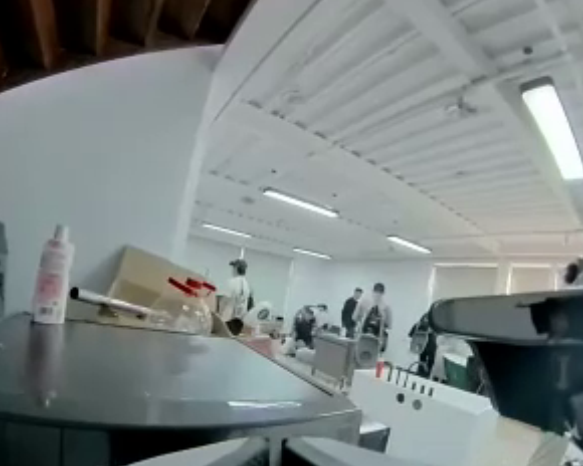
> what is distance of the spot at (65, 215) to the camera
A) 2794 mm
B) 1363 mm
B
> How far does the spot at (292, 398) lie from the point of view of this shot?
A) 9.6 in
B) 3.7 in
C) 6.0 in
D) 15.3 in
D
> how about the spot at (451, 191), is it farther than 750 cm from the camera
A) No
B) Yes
A
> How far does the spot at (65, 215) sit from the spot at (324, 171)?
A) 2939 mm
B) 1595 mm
A
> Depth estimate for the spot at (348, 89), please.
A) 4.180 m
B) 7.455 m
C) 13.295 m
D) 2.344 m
D
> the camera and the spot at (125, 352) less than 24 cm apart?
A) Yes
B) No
B
